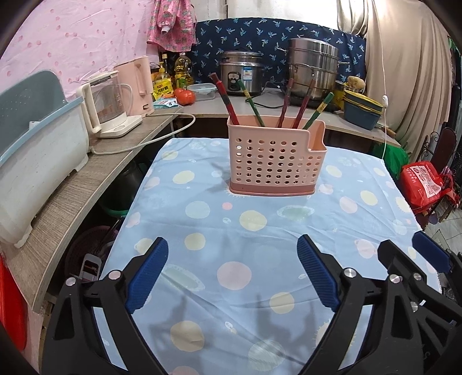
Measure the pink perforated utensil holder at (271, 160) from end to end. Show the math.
Actual size: about 15.9 cm
Edge pixels: (277, 116), (277, 196)
Apparent size = 196 - 116 = 80 px
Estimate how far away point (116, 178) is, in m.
0.531
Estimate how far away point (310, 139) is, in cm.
33.7
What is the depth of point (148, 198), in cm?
35.9
